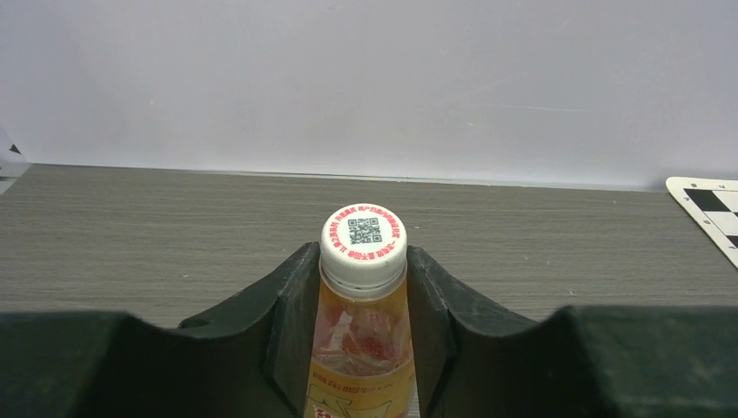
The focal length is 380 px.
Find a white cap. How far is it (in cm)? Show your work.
Location: (365, 234)
Edges: (363, 204), (363, 299)
Size in pixels = 299 − 204 = 95 px
Physical size ≈ 3.4 cm
Distance from the camera = focal length × physical size ÷ size in pixels = 380 × 3.4 ÷ 95 = 13.6 cm
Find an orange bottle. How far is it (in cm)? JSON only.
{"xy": [362, 365], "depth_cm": 14.5}
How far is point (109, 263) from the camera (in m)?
0.33
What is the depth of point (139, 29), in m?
0.34
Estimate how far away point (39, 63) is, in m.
0.36
